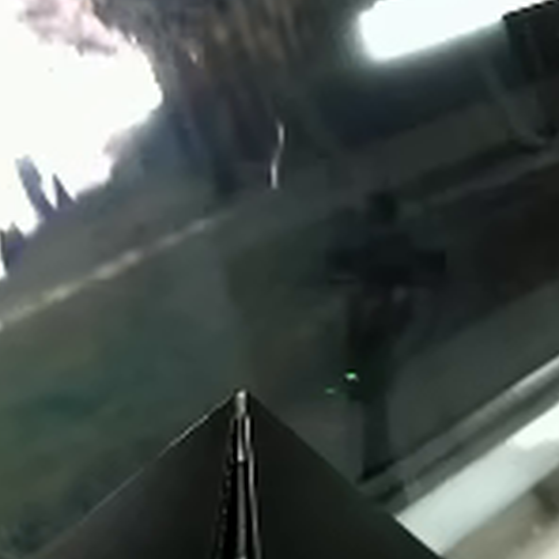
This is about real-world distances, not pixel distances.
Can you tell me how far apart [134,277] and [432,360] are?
0.24 meters

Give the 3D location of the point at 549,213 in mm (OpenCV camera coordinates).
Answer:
(218, -53, 744)

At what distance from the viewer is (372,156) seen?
0.64m

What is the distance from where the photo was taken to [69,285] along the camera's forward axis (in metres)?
0.51

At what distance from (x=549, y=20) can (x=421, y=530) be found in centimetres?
43.1

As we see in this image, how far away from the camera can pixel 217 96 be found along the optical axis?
0.57 m

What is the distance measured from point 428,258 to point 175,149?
21.4cm

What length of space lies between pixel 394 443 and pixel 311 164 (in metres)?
0.20

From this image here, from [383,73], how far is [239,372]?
0.24 m

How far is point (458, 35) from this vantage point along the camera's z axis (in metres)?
0.70

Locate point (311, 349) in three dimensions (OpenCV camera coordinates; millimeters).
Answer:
(21, 46, 598)

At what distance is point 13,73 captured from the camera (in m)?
0.50

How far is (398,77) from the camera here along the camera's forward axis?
0.66 meters

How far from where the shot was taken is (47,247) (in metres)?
0.50

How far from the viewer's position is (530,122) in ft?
2.43

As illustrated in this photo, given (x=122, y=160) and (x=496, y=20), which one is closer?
(x=122, y=160)

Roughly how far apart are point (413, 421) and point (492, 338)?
4.04 inches

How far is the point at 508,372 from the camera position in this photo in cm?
70.5

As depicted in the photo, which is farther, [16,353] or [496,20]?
[496,20]

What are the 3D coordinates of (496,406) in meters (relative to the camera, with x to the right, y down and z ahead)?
(0.165, 0.096, 0.696)
